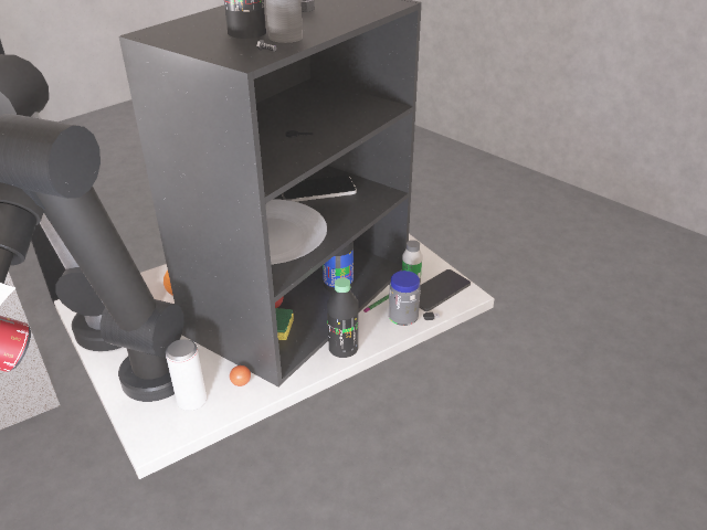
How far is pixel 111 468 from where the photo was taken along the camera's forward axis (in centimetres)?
225.9

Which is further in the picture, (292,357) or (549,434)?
(549,434)

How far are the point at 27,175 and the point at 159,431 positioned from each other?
524 millimetres

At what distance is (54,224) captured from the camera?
0.963 m

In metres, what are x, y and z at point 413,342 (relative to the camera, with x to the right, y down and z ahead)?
(0.127, 0.164, 1.393)

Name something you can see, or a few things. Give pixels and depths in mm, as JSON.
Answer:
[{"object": "can", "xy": [186, 374], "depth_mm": 1168}, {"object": "jar", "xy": [404, 298], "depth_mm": 1358}, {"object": "phone", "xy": [441, 288], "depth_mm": 1499}, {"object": "ball", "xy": [240, 375], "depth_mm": 1248}]

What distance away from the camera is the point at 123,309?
3.659 feet

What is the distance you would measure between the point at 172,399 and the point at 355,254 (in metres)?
0.562

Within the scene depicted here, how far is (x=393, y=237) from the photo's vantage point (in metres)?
1.538

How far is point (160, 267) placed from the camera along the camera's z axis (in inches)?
62.30

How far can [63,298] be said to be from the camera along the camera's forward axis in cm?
128.8

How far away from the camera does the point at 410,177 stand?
4.678 ft

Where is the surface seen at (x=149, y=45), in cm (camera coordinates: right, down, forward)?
(-30.2, -32.5, 100.1)

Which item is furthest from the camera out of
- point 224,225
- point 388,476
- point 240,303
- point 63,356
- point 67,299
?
point 63,356

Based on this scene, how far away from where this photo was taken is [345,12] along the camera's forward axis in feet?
3.794

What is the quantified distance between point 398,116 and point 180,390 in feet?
2.144

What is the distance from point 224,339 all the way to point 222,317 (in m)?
0.058

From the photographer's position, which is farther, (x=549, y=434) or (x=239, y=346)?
(x=549, y=434)
